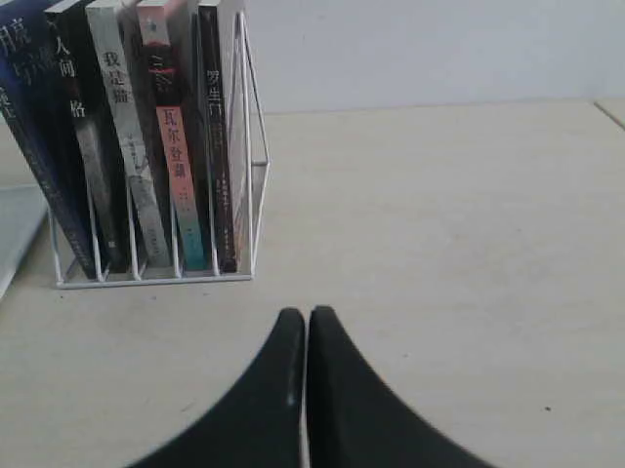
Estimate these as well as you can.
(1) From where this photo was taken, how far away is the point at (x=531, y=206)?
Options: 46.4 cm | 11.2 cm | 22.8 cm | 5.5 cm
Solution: 46.4 cm
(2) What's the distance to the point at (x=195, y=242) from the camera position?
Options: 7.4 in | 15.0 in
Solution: 15.0 in
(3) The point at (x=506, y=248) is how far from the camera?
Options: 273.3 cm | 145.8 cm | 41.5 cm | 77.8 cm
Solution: 41.5 cm
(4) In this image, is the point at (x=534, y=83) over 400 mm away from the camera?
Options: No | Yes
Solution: Yes
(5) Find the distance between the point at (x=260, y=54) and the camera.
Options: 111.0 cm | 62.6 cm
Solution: 62.6 cm
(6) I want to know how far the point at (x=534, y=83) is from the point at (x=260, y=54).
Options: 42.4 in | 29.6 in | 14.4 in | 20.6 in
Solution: 14.4 in
